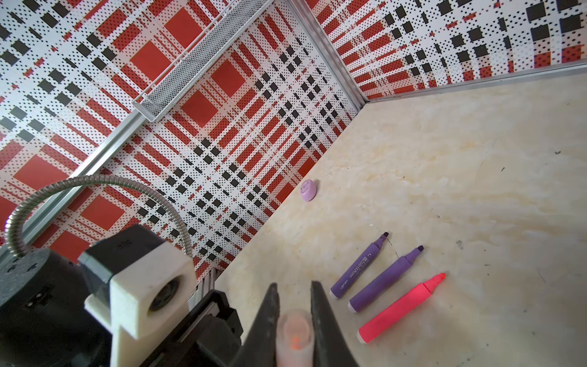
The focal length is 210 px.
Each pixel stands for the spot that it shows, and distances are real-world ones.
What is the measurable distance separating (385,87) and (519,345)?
1.980ft

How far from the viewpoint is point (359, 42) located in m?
0.564

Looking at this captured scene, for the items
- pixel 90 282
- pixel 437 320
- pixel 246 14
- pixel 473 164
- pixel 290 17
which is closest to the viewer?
pixel 90 282

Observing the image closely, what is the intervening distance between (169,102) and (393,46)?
0.559m

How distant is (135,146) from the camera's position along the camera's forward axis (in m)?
0.529

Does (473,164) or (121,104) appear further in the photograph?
(121,104)

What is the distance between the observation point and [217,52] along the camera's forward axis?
0.498 meters

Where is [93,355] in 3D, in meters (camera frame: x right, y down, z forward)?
(-0.149, 0.120, 0.151)

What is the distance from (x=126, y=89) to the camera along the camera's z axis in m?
0.503

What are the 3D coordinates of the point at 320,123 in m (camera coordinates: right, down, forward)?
(0.086, -0.186, 0.712)

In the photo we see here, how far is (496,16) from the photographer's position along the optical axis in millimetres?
343

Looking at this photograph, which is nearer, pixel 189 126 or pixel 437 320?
pixel 437 320

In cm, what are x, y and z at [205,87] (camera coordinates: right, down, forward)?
(-24.6, -23.9, 56.2)

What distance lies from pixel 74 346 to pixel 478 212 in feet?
1.318

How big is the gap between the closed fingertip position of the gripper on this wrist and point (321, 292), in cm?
2.1

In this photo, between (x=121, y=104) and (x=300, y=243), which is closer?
(x=300, y=243)

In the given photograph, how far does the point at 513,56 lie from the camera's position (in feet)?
1.205

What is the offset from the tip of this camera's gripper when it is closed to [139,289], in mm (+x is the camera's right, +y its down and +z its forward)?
(-73, -3, 0)

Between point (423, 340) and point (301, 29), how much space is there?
722 mm

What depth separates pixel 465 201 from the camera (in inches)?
10.75

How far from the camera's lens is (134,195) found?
54.9 centimetres

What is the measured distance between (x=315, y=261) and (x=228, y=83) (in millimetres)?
499

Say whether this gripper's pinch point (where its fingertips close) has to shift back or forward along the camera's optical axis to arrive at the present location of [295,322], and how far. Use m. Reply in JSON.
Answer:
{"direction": "back", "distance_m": 0.028}

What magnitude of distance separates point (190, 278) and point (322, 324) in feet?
0.301

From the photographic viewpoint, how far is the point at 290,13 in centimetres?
60.2

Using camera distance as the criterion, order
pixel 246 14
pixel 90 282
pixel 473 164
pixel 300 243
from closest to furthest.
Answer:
pixel 90 282 < pixel 473 164 < pixel 300 243 < pixel 246 14

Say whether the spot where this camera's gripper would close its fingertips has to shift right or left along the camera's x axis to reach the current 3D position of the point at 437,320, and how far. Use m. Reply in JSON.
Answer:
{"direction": "right", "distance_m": 0.149}
